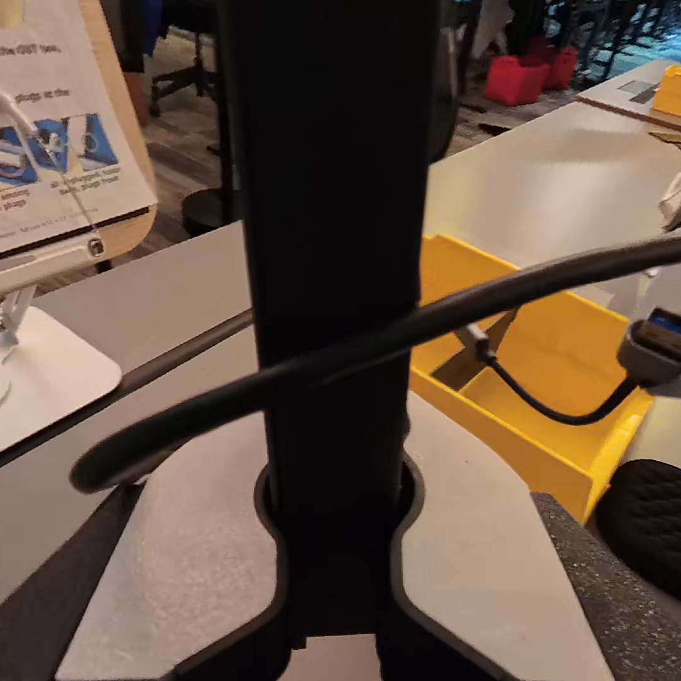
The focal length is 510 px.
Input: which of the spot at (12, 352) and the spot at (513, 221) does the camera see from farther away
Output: The spot at (513, 221).
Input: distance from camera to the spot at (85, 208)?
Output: 37.1 cm.
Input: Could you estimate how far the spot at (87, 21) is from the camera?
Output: 37.5 cm.
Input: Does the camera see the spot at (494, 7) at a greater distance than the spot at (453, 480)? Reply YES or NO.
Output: YES.
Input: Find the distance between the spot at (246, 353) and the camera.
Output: 51.8 cm.
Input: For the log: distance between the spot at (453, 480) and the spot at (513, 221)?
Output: 92.7 cm.
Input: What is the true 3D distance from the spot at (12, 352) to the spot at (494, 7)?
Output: 541.2 cm.
